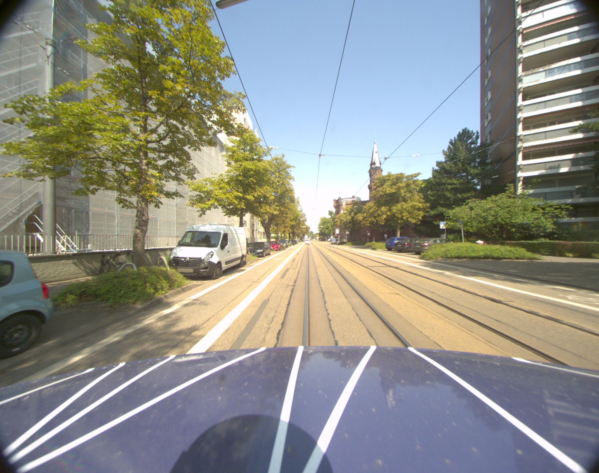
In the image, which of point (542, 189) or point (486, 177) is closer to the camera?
point (542, 189)

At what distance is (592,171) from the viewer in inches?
605

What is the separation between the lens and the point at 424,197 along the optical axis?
1273 inches

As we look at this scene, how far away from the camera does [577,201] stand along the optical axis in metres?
18.2

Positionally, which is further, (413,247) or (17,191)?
(413,247)

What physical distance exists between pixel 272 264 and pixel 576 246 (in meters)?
18.5

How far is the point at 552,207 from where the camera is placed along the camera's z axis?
1647 cm

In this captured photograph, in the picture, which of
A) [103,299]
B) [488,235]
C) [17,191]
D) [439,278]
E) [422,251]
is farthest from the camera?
[488,235]

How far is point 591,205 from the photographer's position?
60.4 feet

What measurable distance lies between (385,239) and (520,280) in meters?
42.5

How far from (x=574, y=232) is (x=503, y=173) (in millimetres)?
9526

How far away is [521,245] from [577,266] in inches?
223

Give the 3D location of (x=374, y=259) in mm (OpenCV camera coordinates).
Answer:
(6509, 1993, 18537)

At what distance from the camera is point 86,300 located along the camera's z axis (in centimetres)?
536

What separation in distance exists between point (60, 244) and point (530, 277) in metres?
19.0

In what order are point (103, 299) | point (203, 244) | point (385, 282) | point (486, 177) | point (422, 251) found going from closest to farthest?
point (103, 299) < point (385, 282) < point (203, 244) < point (422, 251) < point (486, 177)

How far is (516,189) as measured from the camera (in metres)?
20.5

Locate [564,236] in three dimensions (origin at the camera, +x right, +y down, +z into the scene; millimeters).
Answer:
(21235, 46, 16942)

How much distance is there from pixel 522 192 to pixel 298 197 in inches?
878

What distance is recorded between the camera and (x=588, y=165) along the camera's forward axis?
650 inches

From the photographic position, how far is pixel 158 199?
269 inches

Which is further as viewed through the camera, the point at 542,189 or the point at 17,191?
the point at 542,189

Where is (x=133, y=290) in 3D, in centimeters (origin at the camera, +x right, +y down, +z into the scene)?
(-435, 142, 561)
